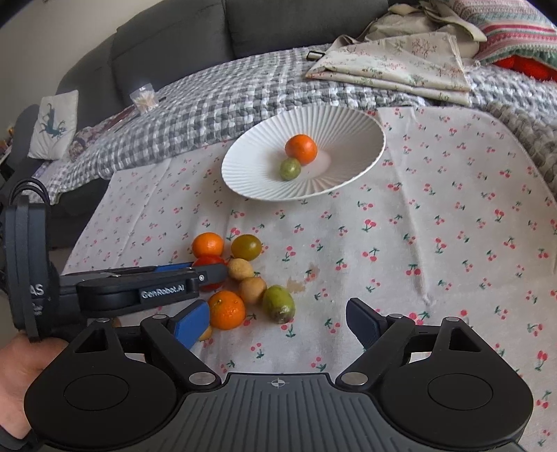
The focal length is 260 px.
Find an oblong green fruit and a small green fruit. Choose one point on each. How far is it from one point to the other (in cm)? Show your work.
Oblong green fruit: at (278, 303), depth ≈ 21.2 cm
Small green fruit: at (290, 169), depth ≈ 31.8 cm
Gap across the image ≈ 14.3 cm
Depth gap = 31.8 - 21.2 = 10.6 cm
Total distance = sqrt(gap across the image^2 + depth gap^2) = sqrt(14.3^2 + 10.6^2) = 17.8 cm
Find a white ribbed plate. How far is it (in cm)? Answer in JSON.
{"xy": [348, 128], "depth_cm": 33.5}
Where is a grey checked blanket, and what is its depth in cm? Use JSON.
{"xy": [216, 104], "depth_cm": 45.8}
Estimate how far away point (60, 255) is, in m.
1.089
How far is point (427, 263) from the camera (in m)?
0.214
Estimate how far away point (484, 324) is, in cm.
15.9
